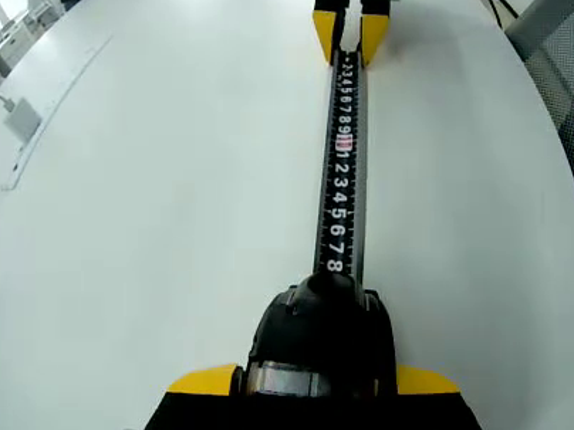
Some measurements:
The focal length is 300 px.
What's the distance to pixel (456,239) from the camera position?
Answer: 16.8 centimeters
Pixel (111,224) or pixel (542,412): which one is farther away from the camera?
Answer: pixel (111,224)
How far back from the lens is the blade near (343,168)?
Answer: 19.3 centimeters
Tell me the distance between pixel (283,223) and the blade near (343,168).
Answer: 5.3 centimeters
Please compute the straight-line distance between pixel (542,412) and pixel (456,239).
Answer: 14.0 centimeters
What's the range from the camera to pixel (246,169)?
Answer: 21.2 centimeters
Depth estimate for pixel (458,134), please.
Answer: 20.0 centimeters
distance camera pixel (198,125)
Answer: 24.0 centimeters
